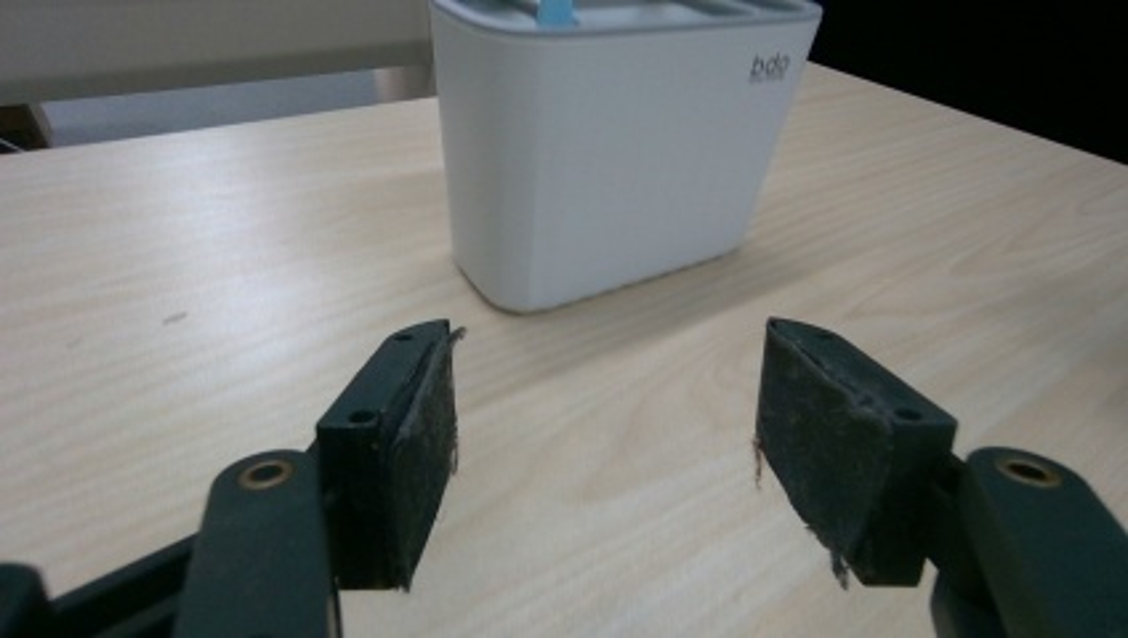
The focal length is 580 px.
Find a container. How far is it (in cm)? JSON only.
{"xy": [613, 147], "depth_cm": 20.5}
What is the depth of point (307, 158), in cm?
34.9
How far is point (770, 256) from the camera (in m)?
0.30
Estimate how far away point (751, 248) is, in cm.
30.2
